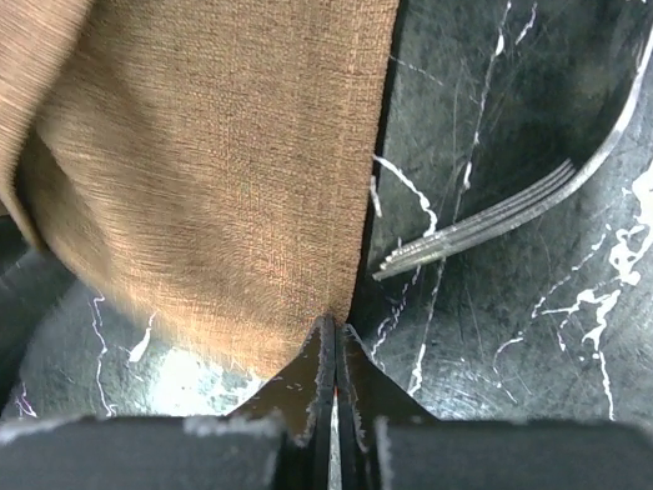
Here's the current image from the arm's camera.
[request] How far apart, point to point, are the surface at (122, 65) and the surface at (296, 221) (millimetres)? No need to be exact. Number only.
[reply] 61
[request] Need to know if the surface at (122, 65) is further from the camera than the surface at (1, 263).
[reply] no
[request] At what distance from the camera does the surface at (500, 24) appear (millimetres)? No need to be exact. Number only.
[reply] 110
[request] I'm checking: the surface at (581, 311) further than 60 mm from the camera?
[reply] yes
[request] Q: distance between the surface at (581, 311) and the surface at (45, 96) (millimetres)? No need to be exact. Number only.
[reply] 152
